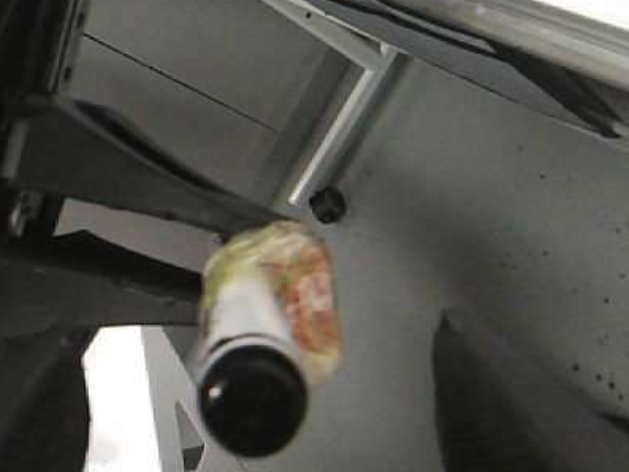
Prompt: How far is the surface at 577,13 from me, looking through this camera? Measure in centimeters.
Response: 25.8 cm.

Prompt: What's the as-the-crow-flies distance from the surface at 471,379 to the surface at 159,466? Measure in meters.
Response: 0.477 m.

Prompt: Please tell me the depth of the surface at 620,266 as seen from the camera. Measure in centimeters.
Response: 110.5 cm.

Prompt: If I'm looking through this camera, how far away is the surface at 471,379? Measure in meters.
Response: 0.098 m.

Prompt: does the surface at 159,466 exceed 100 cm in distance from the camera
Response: No.

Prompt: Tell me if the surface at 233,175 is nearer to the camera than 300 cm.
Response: Yes.

